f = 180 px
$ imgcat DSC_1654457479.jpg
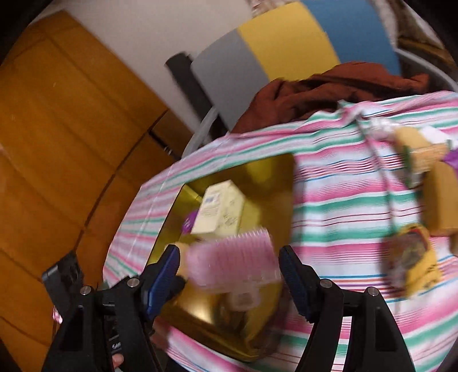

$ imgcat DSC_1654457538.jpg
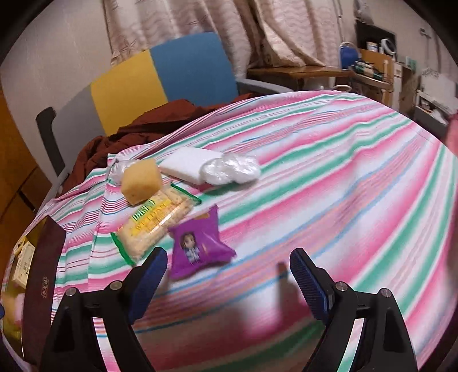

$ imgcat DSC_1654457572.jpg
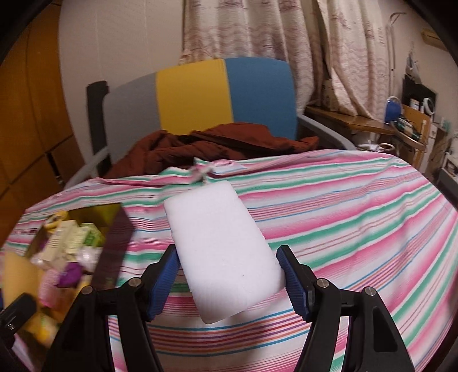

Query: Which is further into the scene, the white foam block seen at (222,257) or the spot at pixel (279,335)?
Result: the spot at pixel (279,335)
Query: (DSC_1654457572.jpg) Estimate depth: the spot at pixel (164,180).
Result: 0.371m
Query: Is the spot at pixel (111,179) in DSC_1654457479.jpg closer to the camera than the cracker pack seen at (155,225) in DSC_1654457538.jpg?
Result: no
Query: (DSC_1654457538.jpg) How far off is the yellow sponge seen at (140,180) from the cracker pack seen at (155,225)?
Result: 0.081m
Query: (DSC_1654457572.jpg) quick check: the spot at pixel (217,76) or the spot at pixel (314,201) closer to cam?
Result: the spot at pixel (314,201)
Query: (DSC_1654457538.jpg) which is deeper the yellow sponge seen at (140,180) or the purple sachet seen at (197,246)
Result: the yellow sponge
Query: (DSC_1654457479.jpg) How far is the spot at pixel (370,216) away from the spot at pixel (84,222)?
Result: 1.065m
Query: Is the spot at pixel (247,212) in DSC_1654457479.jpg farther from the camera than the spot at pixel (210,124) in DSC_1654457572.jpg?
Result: no
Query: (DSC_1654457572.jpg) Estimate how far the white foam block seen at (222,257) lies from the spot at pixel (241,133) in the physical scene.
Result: 0.486m
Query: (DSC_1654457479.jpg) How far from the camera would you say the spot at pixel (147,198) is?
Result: 0.699m
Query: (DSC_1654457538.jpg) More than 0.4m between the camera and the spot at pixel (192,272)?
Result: no
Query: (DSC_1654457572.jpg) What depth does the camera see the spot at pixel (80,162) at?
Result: 1.061m
